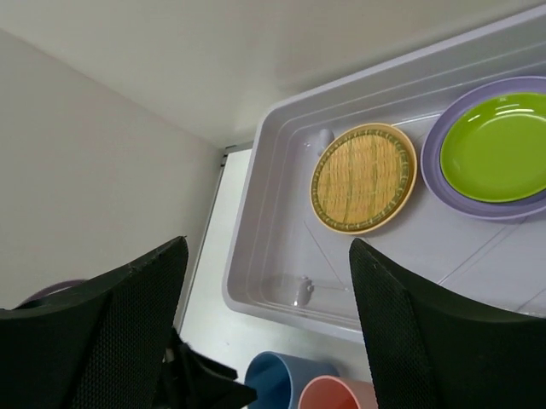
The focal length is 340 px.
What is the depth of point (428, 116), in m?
0.539
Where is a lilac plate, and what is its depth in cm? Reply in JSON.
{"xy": [531, 204], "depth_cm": 39.2}
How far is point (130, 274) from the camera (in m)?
0.098
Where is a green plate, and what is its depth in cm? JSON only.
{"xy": [493, 148], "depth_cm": 44.1}
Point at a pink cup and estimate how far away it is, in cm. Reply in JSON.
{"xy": [327, 392], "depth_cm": 40.4}
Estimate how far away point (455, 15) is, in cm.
41.4
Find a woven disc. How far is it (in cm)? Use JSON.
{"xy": [364, 175], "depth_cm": 57.2}
